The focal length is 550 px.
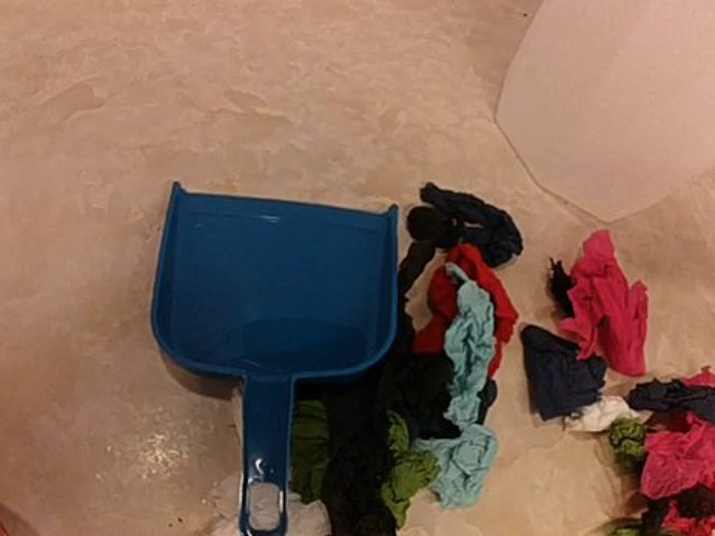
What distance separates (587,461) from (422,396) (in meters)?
0.12

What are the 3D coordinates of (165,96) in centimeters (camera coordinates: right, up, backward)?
(-12.4, 11.1, -32.6)

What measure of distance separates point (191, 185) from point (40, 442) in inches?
6.36

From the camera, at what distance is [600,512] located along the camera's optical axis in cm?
27.4

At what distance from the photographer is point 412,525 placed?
247 mm

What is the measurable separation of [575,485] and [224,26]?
0.39 m

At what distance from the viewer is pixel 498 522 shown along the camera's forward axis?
25.8 cm

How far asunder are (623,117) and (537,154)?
8.3 centimetres

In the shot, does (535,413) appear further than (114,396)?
Yes

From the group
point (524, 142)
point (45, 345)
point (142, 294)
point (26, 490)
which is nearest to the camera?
point (26, 490)

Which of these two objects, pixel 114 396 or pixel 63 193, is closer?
pixel 114 396

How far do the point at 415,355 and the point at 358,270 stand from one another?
56 millimetres

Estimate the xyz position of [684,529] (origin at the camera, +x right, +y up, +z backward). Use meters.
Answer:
(0.202, -0.161, -0.267)

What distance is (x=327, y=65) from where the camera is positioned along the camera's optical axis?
37.8 cm

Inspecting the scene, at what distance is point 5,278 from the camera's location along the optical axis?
0.810 ft

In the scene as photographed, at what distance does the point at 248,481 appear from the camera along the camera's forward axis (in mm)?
209

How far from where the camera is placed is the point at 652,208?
16.32 inches

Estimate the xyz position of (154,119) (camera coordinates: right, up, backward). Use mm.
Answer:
(-127, 93, -317)

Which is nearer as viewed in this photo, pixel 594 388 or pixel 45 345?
pixel 45 345

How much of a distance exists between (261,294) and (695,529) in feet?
0.99

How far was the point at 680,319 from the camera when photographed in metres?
0.36

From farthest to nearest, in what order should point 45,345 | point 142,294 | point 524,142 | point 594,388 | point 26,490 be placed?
1. point 524,142
2. point 594,388
3. point 142,294
4. point 45,345
5. point 26,490

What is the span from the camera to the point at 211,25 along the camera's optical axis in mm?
368
